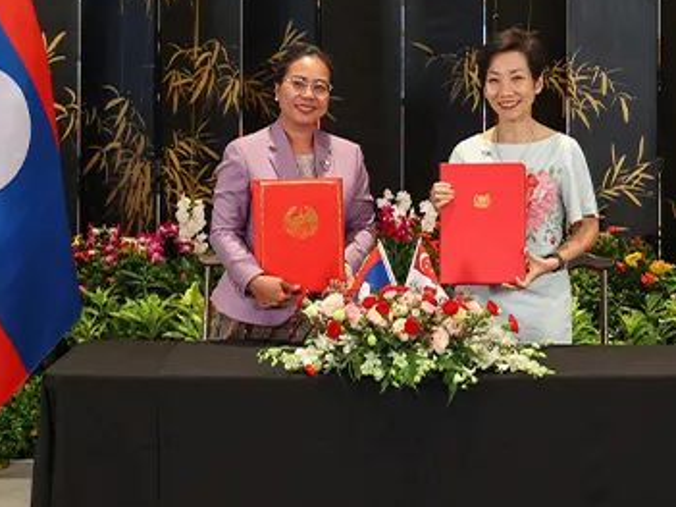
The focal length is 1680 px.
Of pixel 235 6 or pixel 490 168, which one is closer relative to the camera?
pixel 490 168

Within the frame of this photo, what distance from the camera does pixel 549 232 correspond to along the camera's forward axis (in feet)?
14.1

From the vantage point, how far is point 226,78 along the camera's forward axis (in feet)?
22.2

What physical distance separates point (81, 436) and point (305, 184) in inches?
32.3

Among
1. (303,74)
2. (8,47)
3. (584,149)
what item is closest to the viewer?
(303,74)

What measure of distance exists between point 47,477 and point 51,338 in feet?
6.88

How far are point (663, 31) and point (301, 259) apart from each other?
3.15m

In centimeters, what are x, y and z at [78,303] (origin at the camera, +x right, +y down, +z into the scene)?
(-88, 17, 576)

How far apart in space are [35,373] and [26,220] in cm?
86

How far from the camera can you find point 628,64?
6703mm

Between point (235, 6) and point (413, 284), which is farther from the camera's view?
point (235, 6)

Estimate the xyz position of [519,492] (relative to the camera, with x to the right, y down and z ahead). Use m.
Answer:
(0.38, 0.50, 3.53)

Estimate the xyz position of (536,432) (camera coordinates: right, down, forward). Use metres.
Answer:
(0.42, 0.38, 3.51)

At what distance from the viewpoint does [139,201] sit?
22.2 ft

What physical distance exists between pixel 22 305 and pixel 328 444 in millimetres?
2329

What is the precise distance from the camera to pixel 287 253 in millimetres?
4005

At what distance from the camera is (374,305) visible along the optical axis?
11.7ft

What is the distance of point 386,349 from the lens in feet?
11.6

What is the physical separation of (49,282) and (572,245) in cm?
212

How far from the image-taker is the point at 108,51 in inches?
266

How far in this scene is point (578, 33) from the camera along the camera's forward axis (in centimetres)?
674

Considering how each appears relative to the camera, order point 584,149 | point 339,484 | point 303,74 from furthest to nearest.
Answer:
1. point 584,149
2. point 303,74
3. point 339,484

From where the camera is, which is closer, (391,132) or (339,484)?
(339,484)
